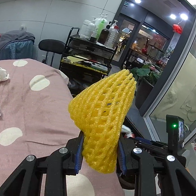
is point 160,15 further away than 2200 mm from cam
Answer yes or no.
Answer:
yes
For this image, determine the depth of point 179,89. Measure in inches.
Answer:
I'd estimate 55.4 in.
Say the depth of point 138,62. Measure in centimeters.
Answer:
Close to 361.7 cm.
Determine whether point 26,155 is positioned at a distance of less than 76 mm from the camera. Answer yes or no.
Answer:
no
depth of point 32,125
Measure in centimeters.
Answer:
Its depth is about 22.2 cm.
